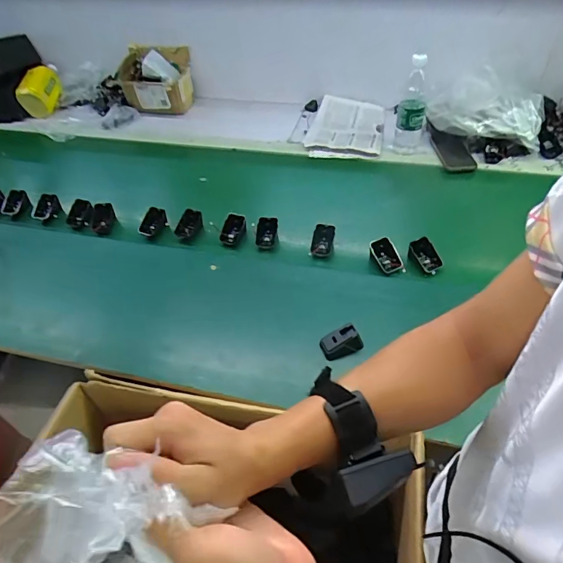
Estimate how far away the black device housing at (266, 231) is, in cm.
88.9
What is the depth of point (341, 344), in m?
0.689
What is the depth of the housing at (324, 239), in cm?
86.6
